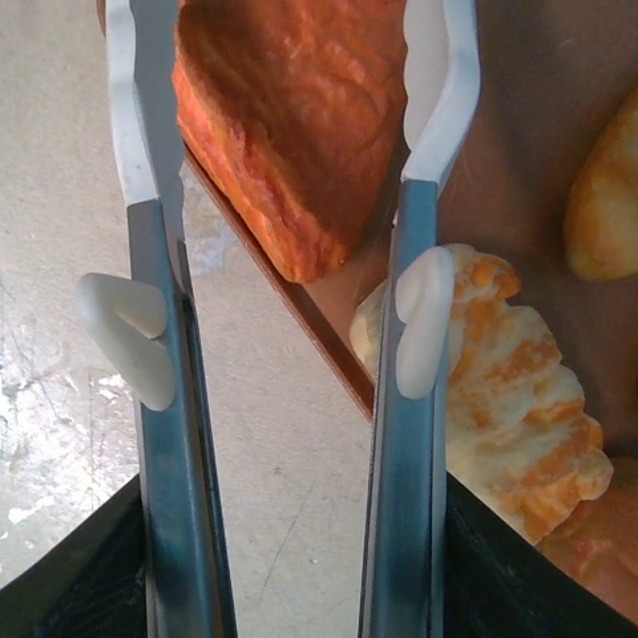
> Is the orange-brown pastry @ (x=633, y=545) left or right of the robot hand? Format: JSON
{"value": "right"}
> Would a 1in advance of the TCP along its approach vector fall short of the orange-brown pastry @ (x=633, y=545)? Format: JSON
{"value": true}
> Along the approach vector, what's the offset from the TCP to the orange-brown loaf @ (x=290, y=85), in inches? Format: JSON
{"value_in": 3.8}
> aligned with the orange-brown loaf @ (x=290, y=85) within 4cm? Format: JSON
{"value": false}
